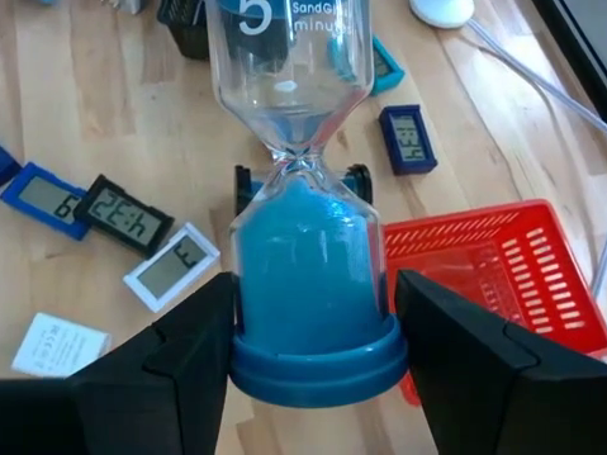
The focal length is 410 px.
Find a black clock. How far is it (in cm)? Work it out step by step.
Position in the image: (110, 209)
Endpoints: (86, 194), (162, 241)
Size in the image = sqrt((162 - 86)^2 + (241 - 194)^2) = 89 px
Real size: about 6.1 cm
Depth = focal length * real size / size in the image = 410 * 6.1 / 89 = 28.1 cm
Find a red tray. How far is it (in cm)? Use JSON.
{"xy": [491, 251], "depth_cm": 34.1}
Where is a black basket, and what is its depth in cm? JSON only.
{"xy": [186, 18], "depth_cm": 33.0}
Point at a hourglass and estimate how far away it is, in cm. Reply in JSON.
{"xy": [318, 342], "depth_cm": 8.2}
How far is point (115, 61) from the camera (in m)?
0.362
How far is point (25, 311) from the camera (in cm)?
28.1
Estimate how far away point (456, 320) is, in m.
0.074
